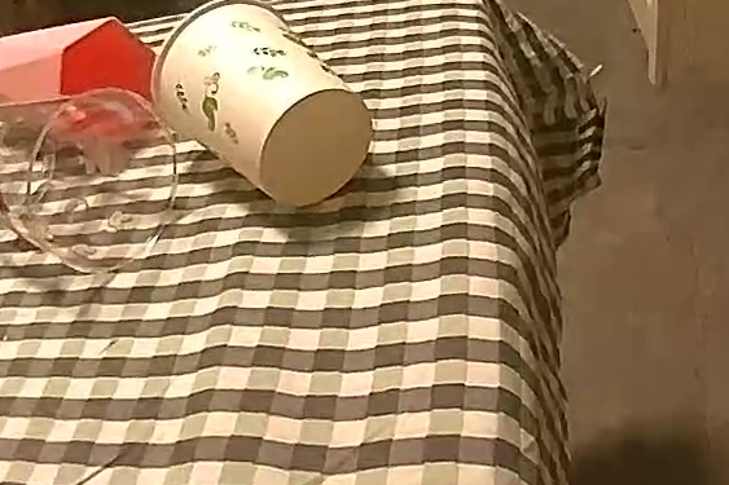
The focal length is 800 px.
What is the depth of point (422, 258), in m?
0.287
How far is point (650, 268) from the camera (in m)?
0.965
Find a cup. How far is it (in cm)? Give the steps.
Pixel: (236, 80)
Edge pixels: (213, 152), (311, 54)
Size in the image = sqrt((311 - 213)^2 + (152 - 54)^2) = 139 px
True size ≈ 5.5 cm
Depth = focal length * true size / size in the image = 800 * 5.5 / 139 = 31.7 cm
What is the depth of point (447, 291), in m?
0.270
